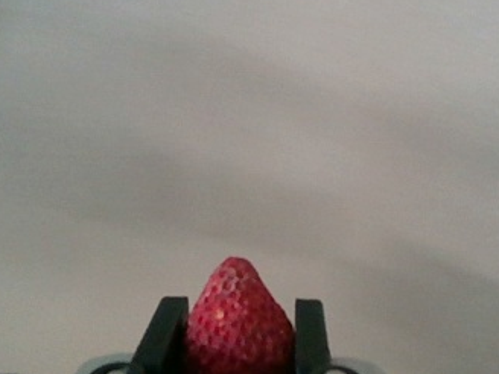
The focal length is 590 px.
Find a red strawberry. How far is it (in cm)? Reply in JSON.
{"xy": [238, 348], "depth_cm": 13.3}
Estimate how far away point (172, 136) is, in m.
0.237
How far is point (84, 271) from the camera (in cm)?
25.8
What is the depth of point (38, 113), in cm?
24.6
